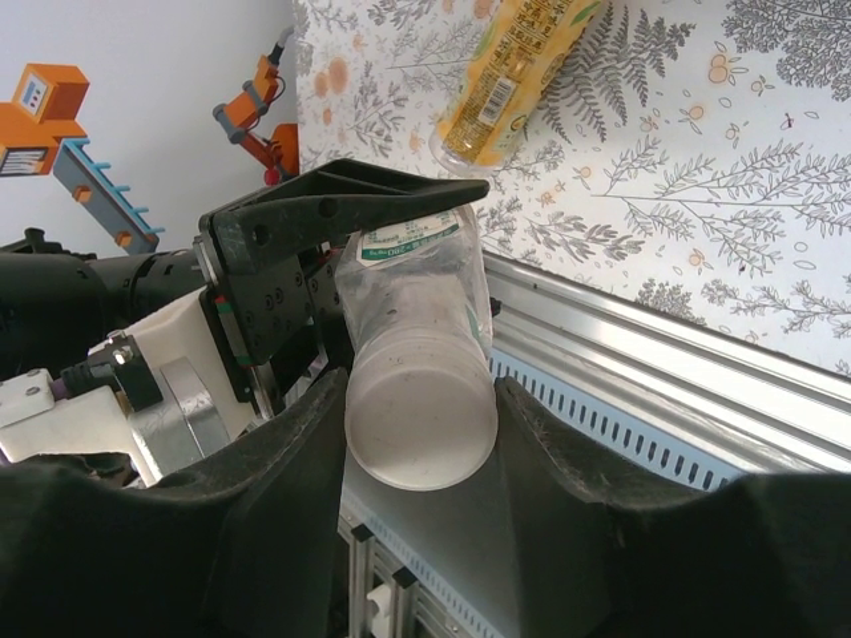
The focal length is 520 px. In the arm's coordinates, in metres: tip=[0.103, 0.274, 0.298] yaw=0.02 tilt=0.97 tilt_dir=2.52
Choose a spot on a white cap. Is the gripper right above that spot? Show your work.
White cap: at (420, 399)
Going straight down, the gripper lands at: (777, 247)
Offset right in the image ≈ 0.016 m, ignoring height (the point only appears left of the landing spot because of the viewpoint)
Offset up in the image ≈ 0.007 m, ignoring height (the point only appears below the landing spot because of the viewpoint)
Image right, in the arm's axes = (cos(yaw), sin(yaw)) = (cos(0.02), sin(0.02)) = (1.000, 0.020)
Image up, in the arm's axes = (-sin(yaw), cos(yaw)) = (-0.020, 1.000)
Move = offset right · image right + offset up · image up = 0.016 · (1.000, 0.020) + 0.007 · (-0.020, 1.000) = (0.016, 0.007) m
Goal = tip + move = (0.103, 0.274) + (0.016, 0.007) = (0.119, 0.281) m
Distance to move = √(0.016² + 0.007²) = 0.017 m
Lined up (within 0.02 m)? 0.017 < 0.02, so yes
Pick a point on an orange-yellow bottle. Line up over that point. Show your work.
Orange-yellow bottle: at (529, 36)
Going straight down, the gripper lands at: (777, 247)
Offset right in the image ≈ -0.157 m
Offset up in the image ≈ 0.127 m
Image right, in the arm's axes = (cos(yaw), sin(yaw)) = (cos(0.02), sin(0.02)) = (1.000, 0.020)
Image up, in the arm's axes = (-sin(yaw), cos(yaw)) = (-0.020, 1.000)
Move = offset right · image right + offset up · image up = -0.157 · (1.000, 0.020) + 0.127 · (-0.020, 1.000) = (-0.160, 0.124) m
Goal = tip + move = (0.103, 0.274) + (-0.160, 0.124) = (-0.057, 0.398) m
Distance to move = √((-0.160)² + 0.124²) = 0.202 m
Lined up before the move (within 0.02 m)? 0.202 ≥ 0.02, so no
